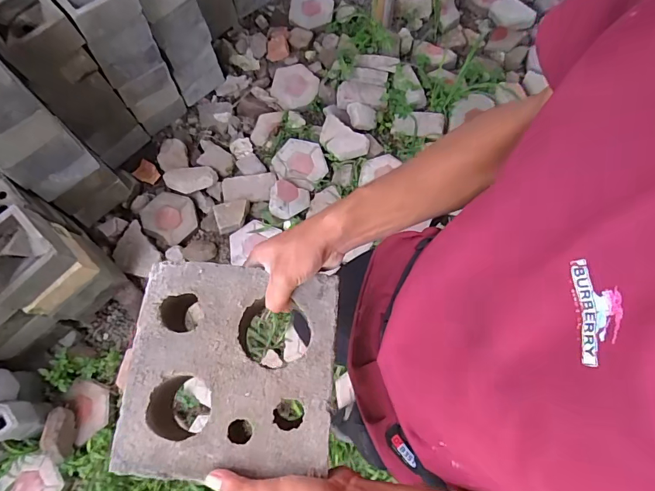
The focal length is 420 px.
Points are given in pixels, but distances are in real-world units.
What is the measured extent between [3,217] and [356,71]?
135.2cm

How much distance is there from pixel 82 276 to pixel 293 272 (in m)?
1.041

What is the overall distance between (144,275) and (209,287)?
1205 mm

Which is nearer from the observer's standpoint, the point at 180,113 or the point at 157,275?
the point at 157,275

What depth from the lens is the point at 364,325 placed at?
0.495m

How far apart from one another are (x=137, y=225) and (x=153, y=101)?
0.466 metres

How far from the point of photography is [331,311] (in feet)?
1.398

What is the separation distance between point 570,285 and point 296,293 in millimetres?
271

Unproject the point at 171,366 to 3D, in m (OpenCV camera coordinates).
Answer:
(-0.151, 0.118, 0.401)

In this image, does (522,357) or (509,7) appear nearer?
(522,357)

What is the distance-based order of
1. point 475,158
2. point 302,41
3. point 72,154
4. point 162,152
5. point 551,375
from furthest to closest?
point 302,41 > point 162,152 > point 72,154 > point 475,158 > point 551,375

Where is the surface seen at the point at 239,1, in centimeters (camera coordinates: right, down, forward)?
(-38.5, -106.6, 180.9)

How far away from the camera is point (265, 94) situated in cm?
175.2

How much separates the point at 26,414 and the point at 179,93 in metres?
1.203

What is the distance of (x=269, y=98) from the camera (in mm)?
1754

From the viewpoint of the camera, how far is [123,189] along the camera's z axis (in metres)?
1.507

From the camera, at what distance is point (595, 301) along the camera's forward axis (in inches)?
7.54

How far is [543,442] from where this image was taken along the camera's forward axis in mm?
218

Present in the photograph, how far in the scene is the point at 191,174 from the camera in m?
1.565

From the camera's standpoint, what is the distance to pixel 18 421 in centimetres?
119.6

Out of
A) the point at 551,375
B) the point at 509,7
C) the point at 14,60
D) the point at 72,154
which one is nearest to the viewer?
the point at 551,375

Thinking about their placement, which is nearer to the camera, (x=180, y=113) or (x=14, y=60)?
(x=14, y=60)

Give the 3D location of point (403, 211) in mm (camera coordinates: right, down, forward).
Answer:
(77, -34, 426)
